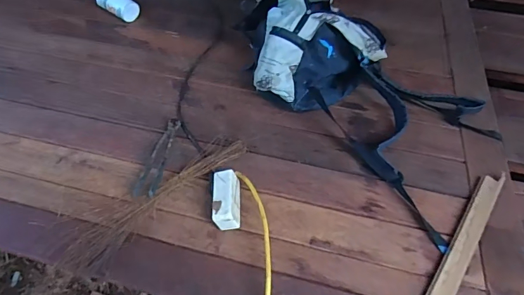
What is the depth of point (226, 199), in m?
0.75
